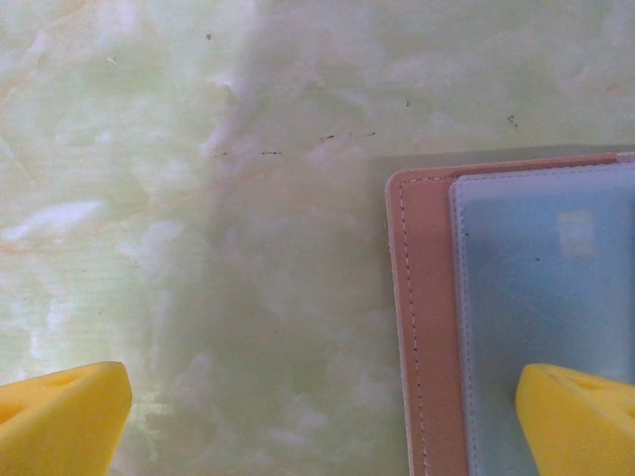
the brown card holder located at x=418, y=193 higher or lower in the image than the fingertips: Higher
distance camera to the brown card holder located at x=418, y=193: 4.2 inches
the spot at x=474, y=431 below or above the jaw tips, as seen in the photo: Below
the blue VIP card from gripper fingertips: 2.5 inches
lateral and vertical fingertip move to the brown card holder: Right by 1.0 inches, then up by 1.2 inches
